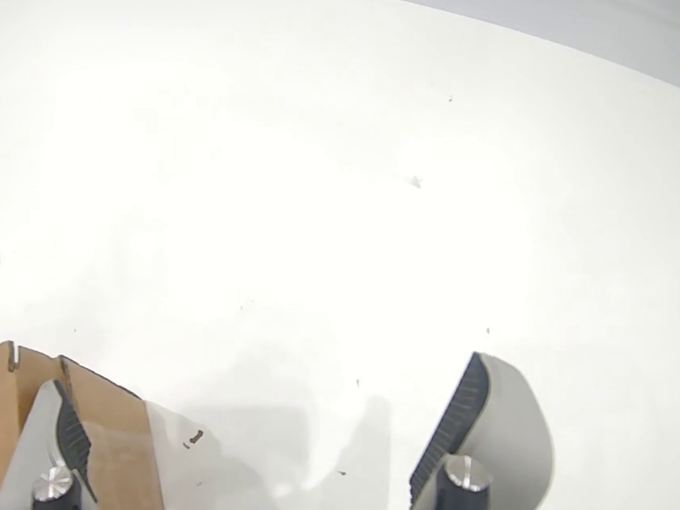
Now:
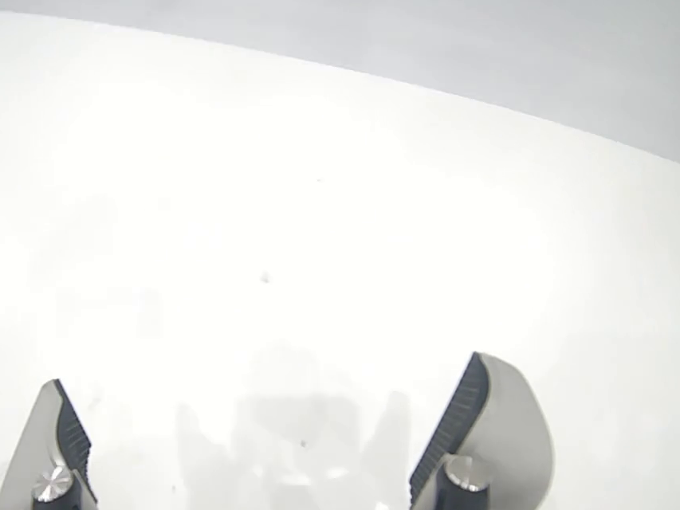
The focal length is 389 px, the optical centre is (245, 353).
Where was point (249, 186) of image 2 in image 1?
[387, 103]
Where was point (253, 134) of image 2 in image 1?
[382, 59]
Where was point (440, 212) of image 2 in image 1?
[578, 134]
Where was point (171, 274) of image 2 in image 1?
[319, 181]
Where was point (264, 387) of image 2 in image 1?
[444, 284]
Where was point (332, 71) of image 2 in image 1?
[448, 12]
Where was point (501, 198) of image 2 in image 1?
[626, 127]
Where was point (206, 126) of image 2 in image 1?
[330, 49]
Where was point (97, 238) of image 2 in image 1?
[224, 148]
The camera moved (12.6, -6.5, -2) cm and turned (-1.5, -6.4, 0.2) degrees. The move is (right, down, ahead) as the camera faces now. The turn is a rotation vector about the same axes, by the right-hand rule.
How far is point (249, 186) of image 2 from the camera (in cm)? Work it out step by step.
Match in image 1: (387, 103)
Lens distortion: small
With the camera's turn undone = (387, 103) rotated by (1.5, 6.4, -0.2) degrees = (441, 75)
Disparity in x = 441 - 249 = 192 px
Pixels from centre = 441 - 245 = 196 px
Depth = (focal length * move right - pixels from centre * move ahead) / disparity = (389 * 12.6 - 196 * (-2)) / 192 = (4901.4 - (-392)) / 192 = 5293.4 / 192 = 27.6 cm
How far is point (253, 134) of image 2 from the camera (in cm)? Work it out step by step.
Match in image 1: (382, 59)
Lens distortion: small
With the camera's turn undone = (382, 59) rotated by (1.5, 6.4, -0.2) degrees = (435, 27)
Disparity in x = 435 - 253 = 182 px
Pixels from centre = 435 - 245 = 190 px
Depth = (focal length * move right - pixels from centre * move ahead) / disparity = (389 * 12.6 - 190 * (-2)) / 182 = (4901.4 - (-380)) / 182 = 5281.4 / 182 = 29.0 cm
